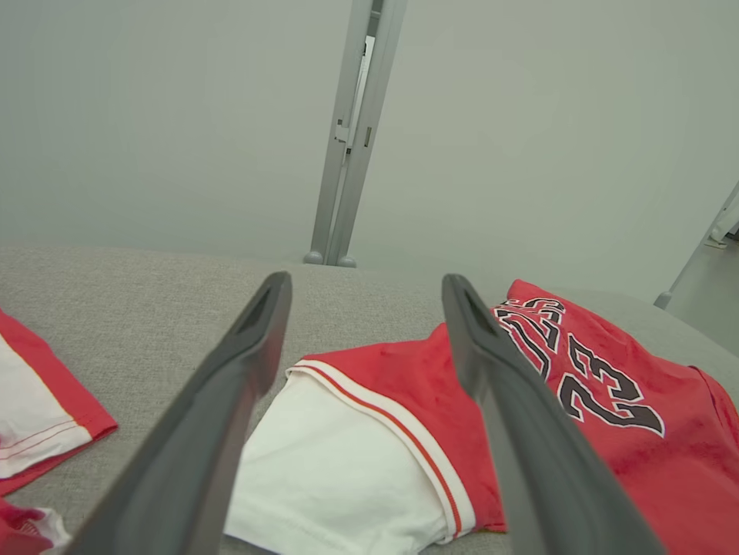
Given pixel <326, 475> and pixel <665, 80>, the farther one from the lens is pixel <665, 80>.
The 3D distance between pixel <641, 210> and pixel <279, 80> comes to 865 millimetres.
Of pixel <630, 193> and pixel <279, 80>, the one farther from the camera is pixel <630, 193>.
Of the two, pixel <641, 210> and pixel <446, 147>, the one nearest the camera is pixel <446, 147>.
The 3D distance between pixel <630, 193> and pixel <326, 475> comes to 957 millimetres.
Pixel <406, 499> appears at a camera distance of 202 millimetres.
